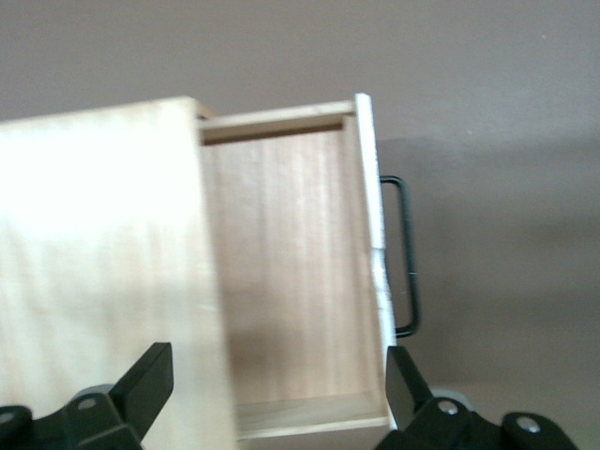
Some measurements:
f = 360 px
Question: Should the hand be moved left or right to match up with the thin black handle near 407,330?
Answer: right

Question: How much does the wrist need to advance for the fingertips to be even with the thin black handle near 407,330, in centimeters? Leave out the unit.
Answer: 31.6

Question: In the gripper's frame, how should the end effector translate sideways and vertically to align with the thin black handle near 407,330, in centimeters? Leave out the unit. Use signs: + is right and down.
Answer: (15.0, 10.2)

